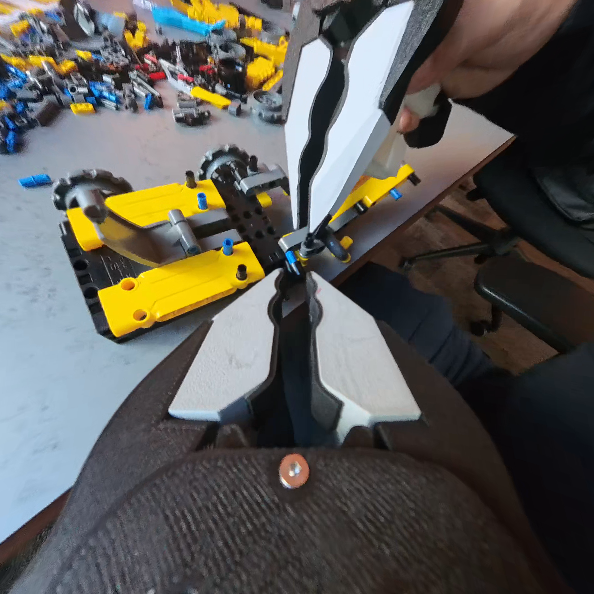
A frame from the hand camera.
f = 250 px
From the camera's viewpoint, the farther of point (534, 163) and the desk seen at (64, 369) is point (534, 163).
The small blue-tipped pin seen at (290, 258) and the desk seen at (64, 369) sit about 127 mm from each other.
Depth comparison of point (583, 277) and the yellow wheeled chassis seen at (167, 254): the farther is point (583, 277).
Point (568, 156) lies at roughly 210 mm from the camera.
